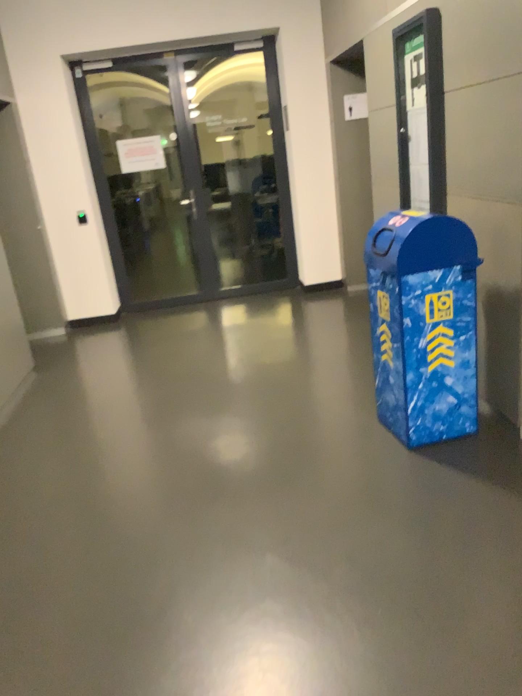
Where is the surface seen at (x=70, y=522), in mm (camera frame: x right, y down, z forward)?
(-830, 797, 2553)

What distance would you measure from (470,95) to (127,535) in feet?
7.98

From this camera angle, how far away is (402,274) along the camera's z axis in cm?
253

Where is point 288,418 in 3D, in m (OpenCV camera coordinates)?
(0.16, 0.45, 3.31)

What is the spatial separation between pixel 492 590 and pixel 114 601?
129 cm

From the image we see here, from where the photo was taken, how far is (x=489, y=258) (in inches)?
106

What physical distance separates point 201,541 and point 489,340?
1571mm

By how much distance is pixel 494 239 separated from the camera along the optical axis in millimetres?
2658

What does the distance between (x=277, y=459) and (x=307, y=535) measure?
630 mm

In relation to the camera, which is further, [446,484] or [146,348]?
[146,348]

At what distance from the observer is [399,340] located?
8.73ft

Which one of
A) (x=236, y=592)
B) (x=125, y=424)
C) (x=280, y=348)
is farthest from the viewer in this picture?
(x=280, y=348)

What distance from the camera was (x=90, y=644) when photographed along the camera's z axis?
6.17 ft

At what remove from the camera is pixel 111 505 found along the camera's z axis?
264 centimetres

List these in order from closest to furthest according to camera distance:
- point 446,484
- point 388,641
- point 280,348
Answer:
point 388,641
point 446,484
point 280,348

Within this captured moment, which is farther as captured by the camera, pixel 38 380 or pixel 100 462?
pixel 38 380

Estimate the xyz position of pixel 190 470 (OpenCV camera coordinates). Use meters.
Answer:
(-0.34, 0.64, 2.86)

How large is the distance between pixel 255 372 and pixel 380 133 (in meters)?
1.80

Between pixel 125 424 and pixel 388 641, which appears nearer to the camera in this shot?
pixel 388 641

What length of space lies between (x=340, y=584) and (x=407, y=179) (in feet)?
8.09

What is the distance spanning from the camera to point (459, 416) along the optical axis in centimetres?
272

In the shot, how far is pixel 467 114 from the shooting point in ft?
8.74

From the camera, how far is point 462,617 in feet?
5.96
